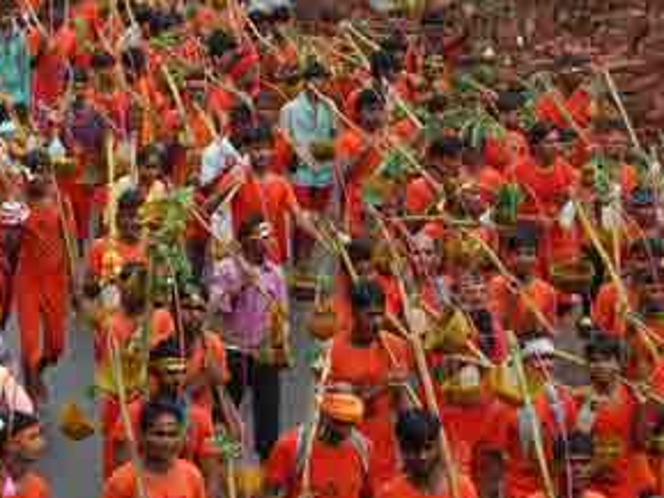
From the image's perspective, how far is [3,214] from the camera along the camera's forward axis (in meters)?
13.7

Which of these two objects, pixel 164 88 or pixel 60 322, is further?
pixel 164 88

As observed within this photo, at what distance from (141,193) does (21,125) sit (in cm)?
255

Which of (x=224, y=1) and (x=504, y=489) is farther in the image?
(x=224, y=1)

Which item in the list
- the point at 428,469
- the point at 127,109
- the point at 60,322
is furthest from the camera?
the point at 127,109

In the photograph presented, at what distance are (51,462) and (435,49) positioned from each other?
7826 mm

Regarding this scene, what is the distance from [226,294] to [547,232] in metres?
2.44

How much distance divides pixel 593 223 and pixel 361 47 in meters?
6.23

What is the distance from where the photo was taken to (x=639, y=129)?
65.2ft

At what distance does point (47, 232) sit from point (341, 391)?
13.8ft

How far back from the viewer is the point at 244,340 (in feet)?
40.2

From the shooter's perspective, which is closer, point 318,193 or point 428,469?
point 428,469

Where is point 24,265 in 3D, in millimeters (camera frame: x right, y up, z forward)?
(-1512, -79, 13846)

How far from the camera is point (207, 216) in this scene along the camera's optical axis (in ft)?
45.1

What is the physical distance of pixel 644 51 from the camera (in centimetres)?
2020

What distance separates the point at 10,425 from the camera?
956cm

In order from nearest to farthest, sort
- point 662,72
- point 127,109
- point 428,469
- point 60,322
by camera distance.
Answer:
1. point 428,469
2. point 60,322
3. point 127,109
4. point 662,72

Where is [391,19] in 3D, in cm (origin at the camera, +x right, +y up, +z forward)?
(45, 171, 2099)

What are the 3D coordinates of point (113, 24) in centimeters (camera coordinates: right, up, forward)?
(-148, 153, 1914)

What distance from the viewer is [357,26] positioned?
20.8 metres

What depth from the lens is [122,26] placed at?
1945cm

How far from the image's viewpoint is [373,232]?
1423 centimetres

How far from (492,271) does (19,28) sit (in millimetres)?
7384
